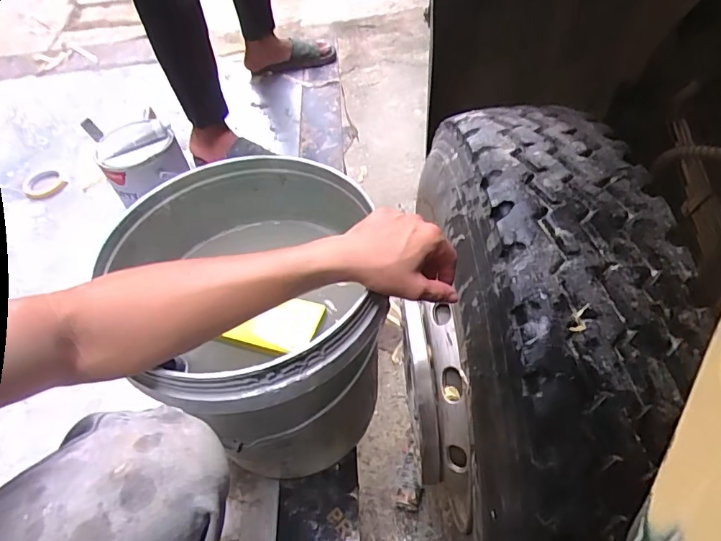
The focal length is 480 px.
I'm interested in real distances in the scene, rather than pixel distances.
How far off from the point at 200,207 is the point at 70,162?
2.422 feet

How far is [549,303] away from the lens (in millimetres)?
549

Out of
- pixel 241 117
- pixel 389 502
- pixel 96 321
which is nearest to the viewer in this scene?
pixel 96 321

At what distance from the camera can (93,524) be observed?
0.310 m

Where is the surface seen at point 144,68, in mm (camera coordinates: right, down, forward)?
(-579, -541, 1297)

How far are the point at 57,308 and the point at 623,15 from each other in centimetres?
139.4

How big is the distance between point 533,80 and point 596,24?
0.200 meters

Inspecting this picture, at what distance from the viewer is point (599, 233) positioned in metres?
0.579

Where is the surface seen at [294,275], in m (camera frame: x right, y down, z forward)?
(-0.057, 0.005, 0.420)

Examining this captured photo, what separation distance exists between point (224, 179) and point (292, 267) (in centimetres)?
24.2

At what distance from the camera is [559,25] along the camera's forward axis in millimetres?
1221

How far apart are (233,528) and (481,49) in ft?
3.963

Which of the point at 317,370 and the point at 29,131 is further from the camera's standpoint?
the point at 29,131

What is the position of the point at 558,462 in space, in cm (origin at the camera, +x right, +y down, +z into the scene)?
(21.2, 20.5, 51.7)

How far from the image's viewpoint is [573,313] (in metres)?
0.541

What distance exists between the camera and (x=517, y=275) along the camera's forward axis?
0.571 metres

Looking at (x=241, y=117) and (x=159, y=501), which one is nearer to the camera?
(x=159, y=501)

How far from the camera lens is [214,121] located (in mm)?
1055

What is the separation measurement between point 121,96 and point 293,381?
1161mm

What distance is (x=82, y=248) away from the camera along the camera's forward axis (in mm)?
1006

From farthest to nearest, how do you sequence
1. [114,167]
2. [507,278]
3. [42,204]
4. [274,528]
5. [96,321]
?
[42,204] → [114,167] → [274,528] → [507,278] → [96,321]

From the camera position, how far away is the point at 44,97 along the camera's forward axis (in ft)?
4.179

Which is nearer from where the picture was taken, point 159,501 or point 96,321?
point 159,501
